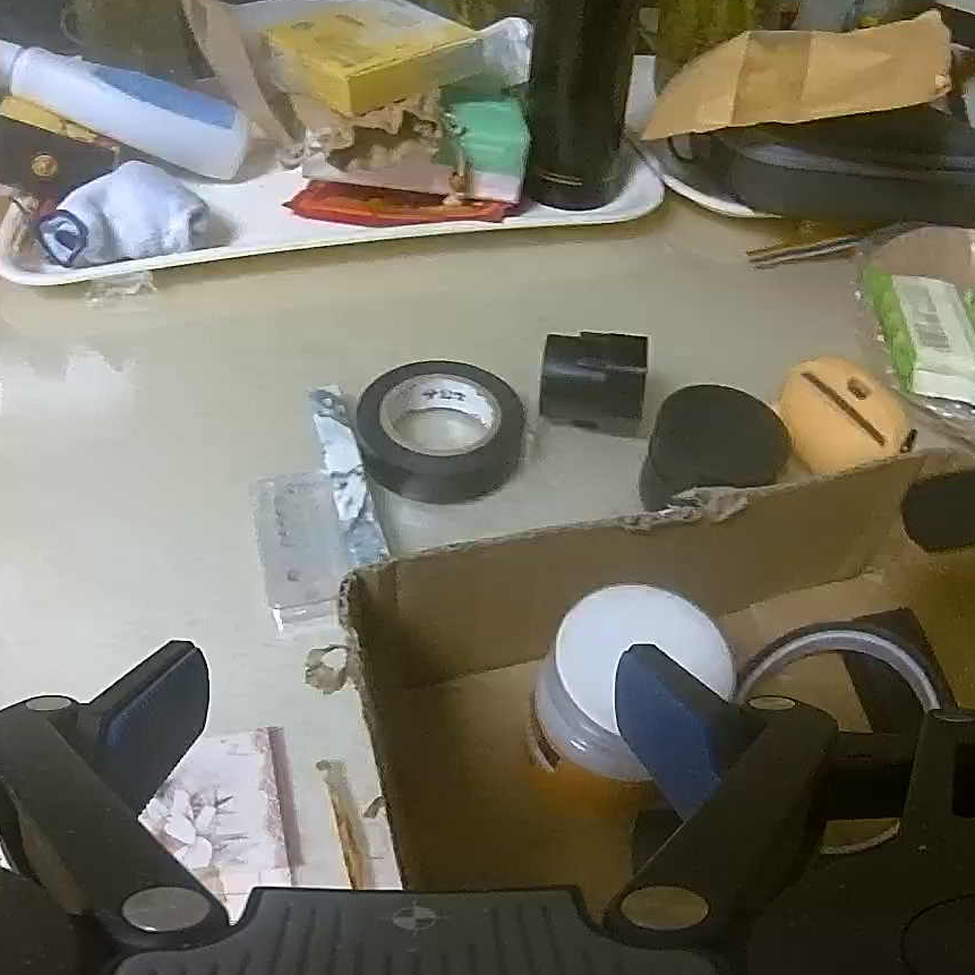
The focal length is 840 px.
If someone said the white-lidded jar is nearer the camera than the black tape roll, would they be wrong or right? Right.
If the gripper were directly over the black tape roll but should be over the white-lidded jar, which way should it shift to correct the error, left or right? Right.
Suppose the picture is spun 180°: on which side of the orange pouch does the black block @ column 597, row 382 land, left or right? Right.
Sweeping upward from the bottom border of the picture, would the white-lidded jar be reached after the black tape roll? No.
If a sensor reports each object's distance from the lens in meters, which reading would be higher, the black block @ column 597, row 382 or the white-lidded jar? The black block.
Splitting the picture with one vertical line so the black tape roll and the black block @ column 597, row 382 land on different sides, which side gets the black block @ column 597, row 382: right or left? Right.
